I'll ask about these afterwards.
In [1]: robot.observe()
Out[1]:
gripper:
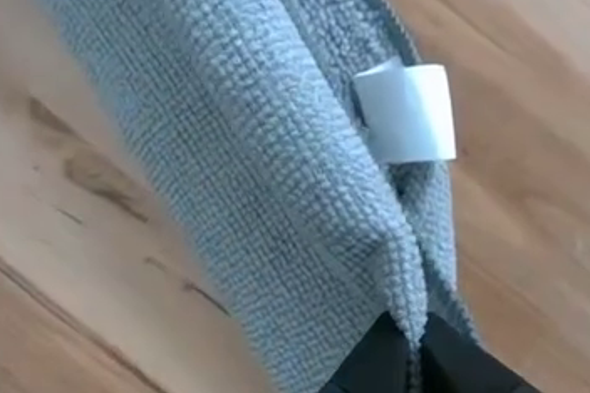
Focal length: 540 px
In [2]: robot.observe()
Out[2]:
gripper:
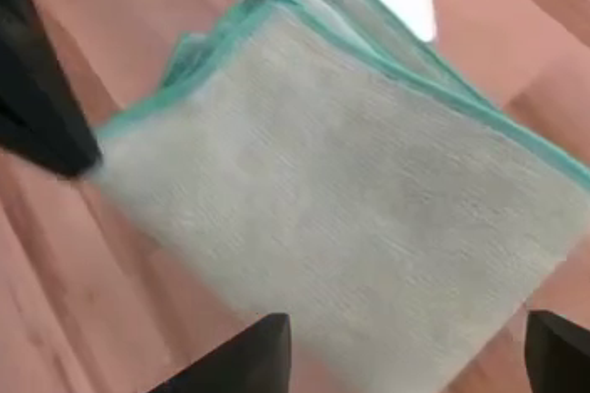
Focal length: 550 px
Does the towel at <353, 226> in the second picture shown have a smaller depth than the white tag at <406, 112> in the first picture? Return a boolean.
false
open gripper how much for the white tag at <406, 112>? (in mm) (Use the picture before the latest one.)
~21 millimeters
